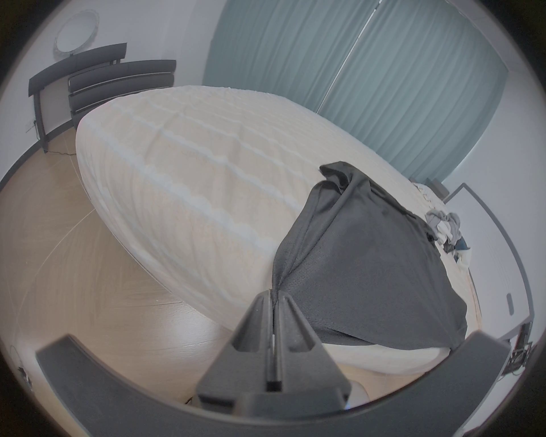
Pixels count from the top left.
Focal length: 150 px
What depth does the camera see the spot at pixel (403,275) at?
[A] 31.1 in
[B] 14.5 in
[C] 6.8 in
[C]
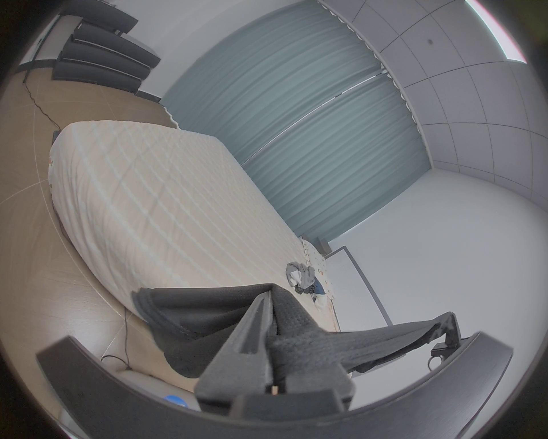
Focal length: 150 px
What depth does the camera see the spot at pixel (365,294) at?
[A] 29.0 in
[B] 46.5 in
[B]
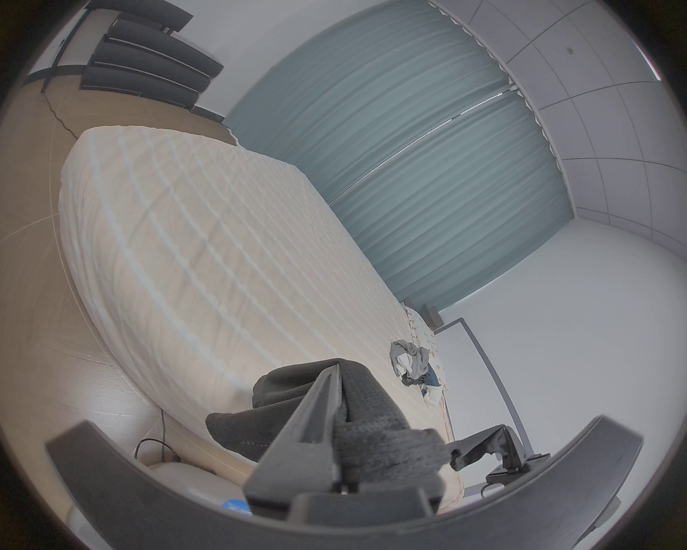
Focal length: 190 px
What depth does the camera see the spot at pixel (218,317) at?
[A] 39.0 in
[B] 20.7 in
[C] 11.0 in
[C]
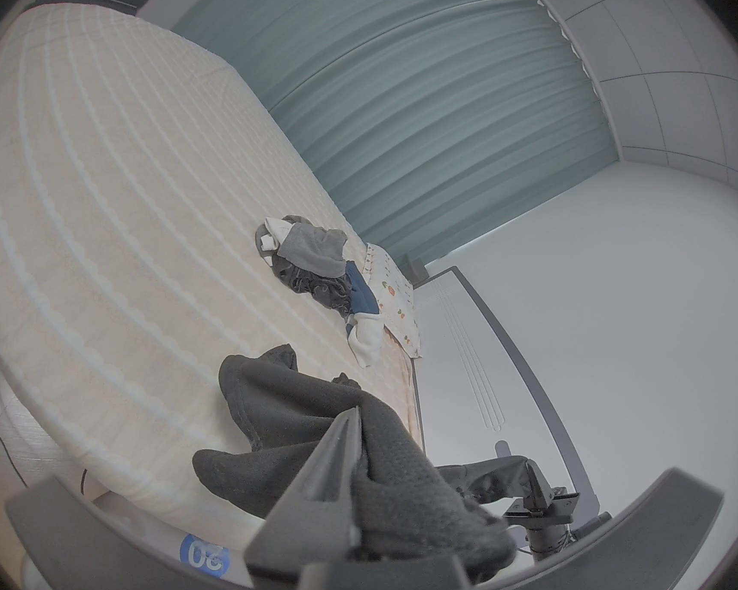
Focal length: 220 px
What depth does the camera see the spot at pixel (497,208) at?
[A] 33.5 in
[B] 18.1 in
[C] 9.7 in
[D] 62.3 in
[D]
